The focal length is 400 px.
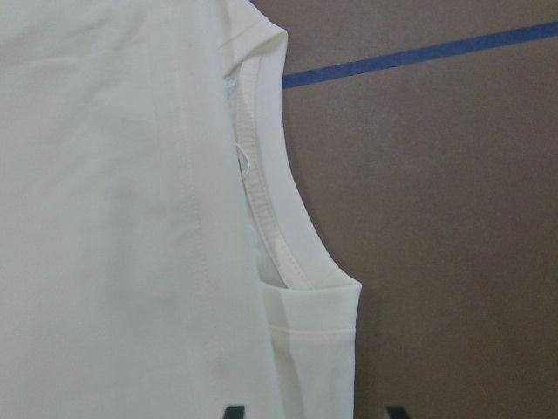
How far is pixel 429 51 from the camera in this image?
251mm

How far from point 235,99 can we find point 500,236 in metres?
0.169

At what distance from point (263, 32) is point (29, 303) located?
0.217 metres

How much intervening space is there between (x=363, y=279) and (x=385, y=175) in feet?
0.198

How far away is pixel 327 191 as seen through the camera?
22.6cm

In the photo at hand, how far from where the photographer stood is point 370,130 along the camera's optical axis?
23.7cm

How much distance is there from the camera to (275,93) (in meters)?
0.248

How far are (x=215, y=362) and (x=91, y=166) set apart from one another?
0.457 ft

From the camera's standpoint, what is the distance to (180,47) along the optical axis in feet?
0.896

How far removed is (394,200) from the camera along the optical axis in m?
0.221

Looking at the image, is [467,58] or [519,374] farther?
[467,58]

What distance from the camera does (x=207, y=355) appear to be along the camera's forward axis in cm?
20.1

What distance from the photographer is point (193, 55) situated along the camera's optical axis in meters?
0.268

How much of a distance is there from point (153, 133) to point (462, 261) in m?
0.191

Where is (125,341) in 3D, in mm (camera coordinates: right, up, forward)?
(-80, -69, 208)

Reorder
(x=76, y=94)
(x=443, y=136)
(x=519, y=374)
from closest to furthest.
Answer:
(x=519, y=374)
(x=443, y=136)
(x=76, y=94)

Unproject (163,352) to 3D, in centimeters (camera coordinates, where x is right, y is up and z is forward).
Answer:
(-5.9, -7.3, 20.4)

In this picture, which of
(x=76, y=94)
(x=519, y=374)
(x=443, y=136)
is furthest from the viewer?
(x=76, y=94)

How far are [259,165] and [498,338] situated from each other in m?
0.150

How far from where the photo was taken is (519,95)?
234 millimetres

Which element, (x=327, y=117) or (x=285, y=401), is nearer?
(x=285, y=401)

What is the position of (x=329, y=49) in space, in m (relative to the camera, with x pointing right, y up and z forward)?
(0.032, 0.102, 0.260)

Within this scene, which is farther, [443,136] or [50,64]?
[50,64]
